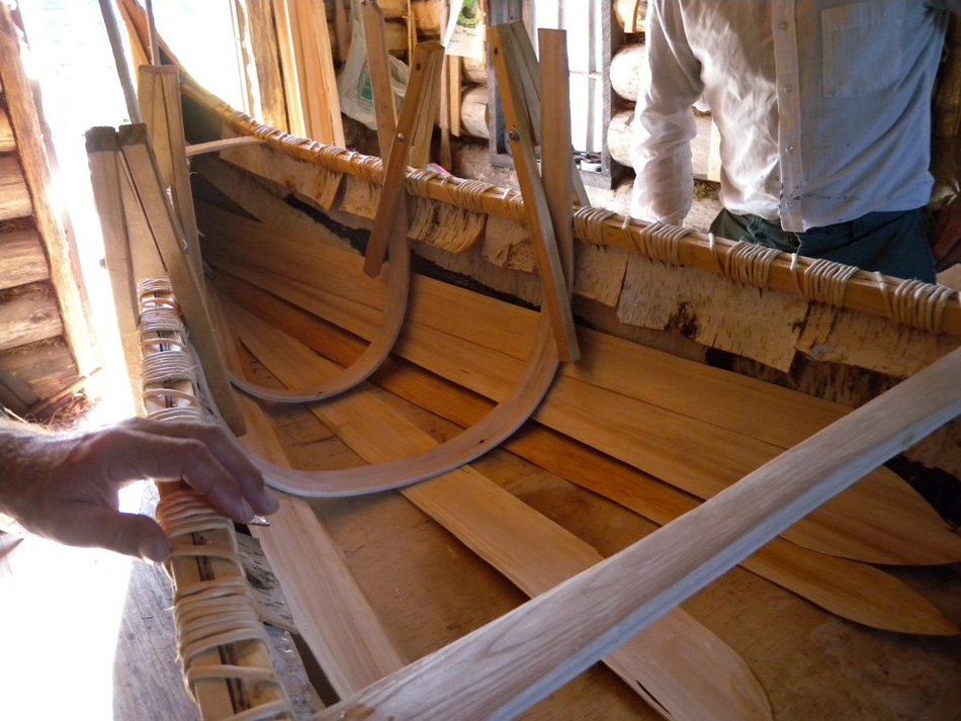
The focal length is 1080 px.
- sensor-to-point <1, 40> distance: 2.32 meters
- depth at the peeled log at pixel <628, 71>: 2.54 meters
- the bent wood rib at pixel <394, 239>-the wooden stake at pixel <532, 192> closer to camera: the wooden stake
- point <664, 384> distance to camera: 1.37 meters
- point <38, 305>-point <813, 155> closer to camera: point <813, 155>
